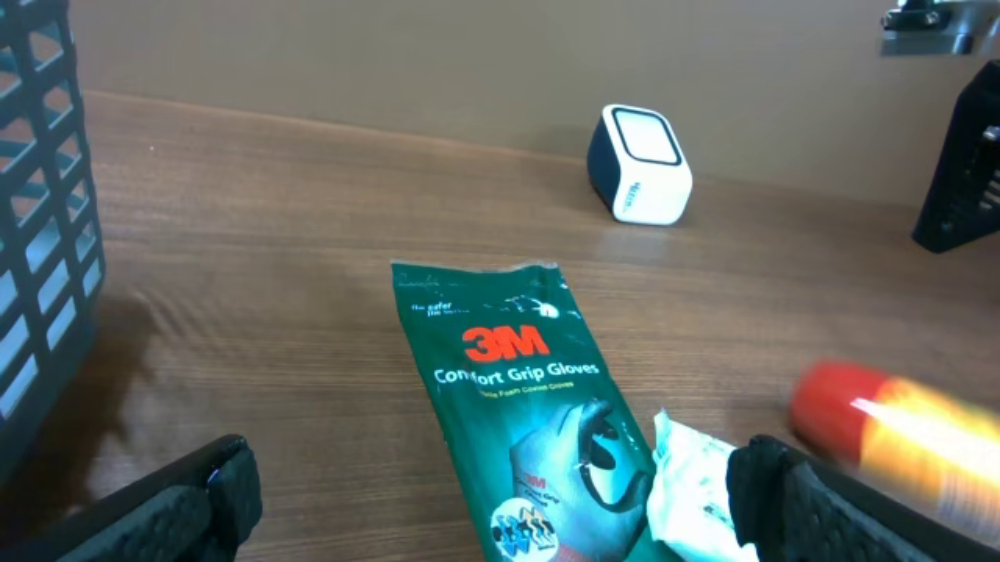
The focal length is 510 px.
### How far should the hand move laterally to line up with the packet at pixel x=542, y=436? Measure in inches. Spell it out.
right: one inch

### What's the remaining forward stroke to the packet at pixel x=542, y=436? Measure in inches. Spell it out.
six inches

